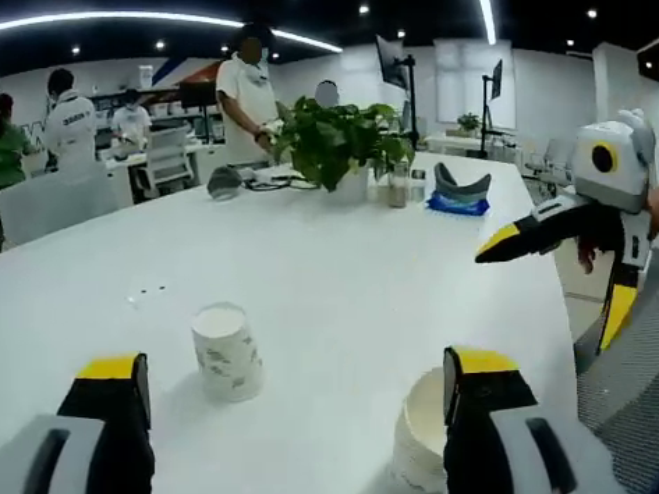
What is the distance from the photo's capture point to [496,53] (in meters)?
4.037

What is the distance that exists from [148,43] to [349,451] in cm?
590.6

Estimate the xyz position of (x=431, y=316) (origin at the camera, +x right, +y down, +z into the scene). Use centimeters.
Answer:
(14.1, 9.7, 38.2)

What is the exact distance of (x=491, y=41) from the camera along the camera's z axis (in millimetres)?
3763

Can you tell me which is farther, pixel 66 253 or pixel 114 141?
pixel 114 141

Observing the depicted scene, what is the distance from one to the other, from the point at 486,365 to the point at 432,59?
20.584ft

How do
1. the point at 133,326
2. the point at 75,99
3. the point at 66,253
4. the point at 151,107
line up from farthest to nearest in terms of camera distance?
the point at 151,107 → the point at 75,99 → the point at 66,253 → the point at 133,326

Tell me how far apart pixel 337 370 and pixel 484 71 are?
6.036 meters

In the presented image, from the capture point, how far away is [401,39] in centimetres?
471.5

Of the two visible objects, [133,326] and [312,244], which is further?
[312,244]

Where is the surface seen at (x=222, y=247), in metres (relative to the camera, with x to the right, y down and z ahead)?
(-0.223, 0.002, 0.587)

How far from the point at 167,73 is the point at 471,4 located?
5.679m

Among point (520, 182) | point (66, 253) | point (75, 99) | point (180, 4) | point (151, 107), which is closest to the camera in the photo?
point (66, 253)

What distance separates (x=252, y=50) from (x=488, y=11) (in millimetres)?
3498

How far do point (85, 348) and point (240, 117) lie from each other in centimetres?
146.1

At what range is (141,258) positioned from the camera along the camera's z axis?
20.54 inches

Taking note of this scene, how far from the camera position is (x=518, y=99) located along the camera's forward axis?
13.676ft

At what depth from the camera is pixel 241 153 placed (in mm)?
1608

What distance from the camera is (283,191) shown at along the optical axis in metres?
0.978

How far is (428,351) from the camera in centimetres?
32.3

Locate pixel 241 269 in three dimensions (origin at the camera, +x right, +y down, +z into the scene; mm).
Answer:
(-153, 41, 501)

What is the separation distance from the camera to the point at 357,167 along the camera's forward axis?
2.573ft

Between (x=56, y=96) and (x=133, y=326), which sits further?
(x=56, y=96)
